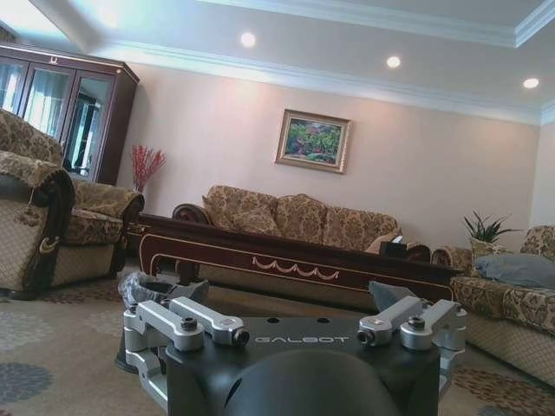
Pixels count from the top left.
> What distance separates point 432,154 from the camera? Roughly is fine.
3.9 metres
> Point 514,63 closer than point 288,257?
No
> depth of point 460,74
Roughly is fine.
3.6 metres
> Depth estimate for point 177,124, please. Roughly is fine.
4.0 metres
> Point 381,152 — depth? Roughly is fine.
3.9 metres
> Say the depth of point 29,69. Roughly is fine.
3.7 metres
